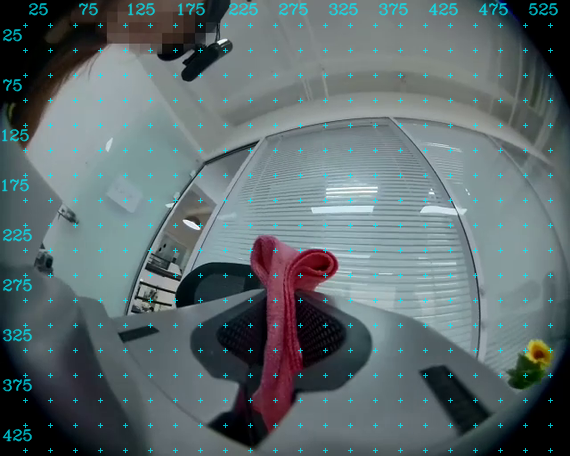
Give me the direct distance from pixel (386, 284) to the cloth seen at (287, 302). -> 360 mm
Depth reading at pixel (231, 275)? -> 279 mm
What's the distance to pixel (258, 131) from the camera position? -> 1265 mm
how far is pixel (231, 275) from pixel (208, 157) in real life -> 1718 mm
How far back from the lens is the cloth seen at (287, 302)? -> 92 mm
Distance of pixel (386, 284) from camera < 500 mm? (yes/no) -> Yes
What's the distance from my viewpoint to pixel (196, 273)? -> 281 mm
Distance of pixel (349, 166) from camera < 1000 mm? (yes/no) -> Yes
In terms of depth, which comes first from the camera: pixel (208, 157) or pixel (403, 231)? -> Pixel (403, 231)
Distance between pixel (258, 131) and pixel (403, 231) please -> 1532 mm
